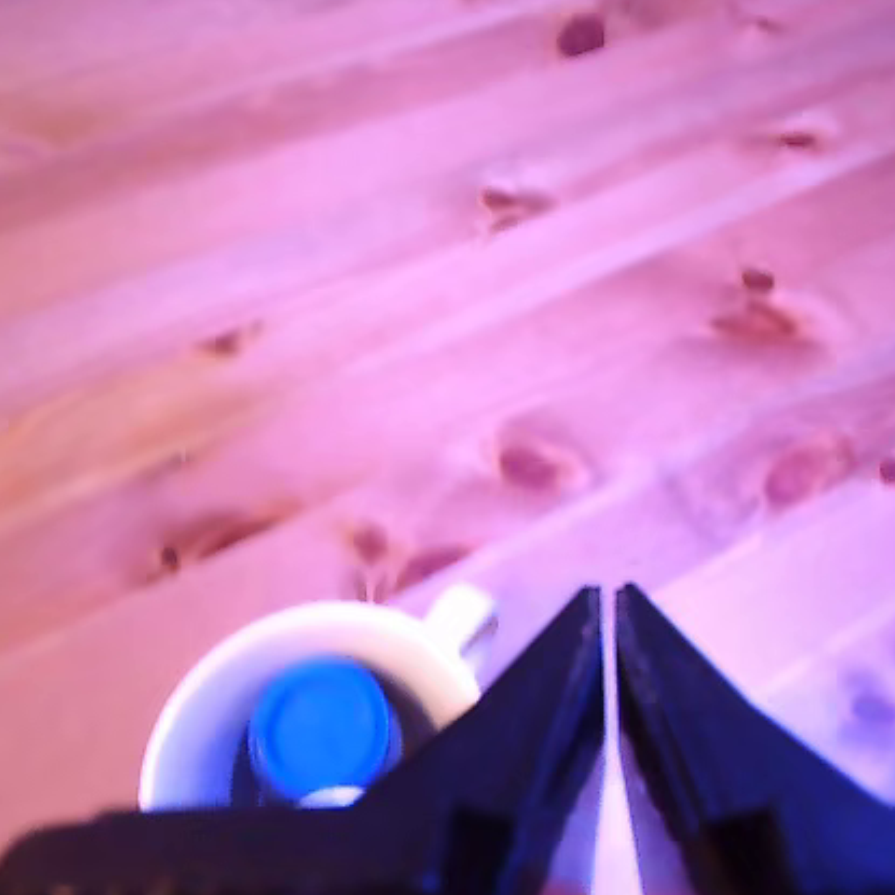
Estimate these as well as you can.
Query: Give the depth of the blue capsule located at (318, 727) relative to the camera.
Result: 25.7 cm
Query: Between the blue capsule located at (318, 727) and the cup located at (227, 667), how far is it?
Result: 2.9 cm
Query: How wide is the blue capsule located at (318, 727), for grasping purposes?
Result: 3.8 cm
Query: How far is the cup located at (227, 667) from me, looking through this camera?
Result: 25.2 cm
